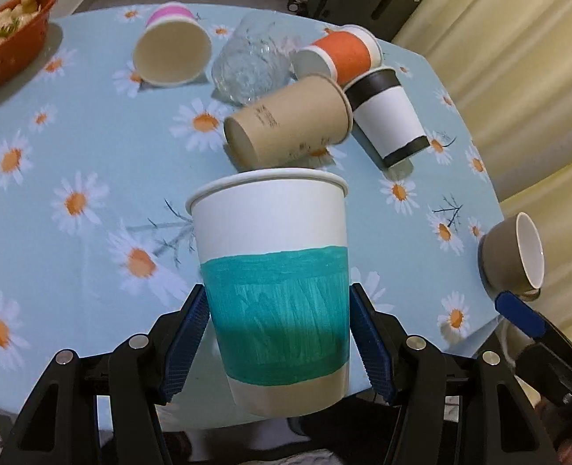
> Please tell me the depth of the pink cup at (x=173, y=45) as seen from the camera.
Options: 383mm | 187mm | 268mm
187mm
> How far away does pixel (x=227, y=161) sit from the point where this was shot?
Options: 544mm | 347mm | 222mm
222mm
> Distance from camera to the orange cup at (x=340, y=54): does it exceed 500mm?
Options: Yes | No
No
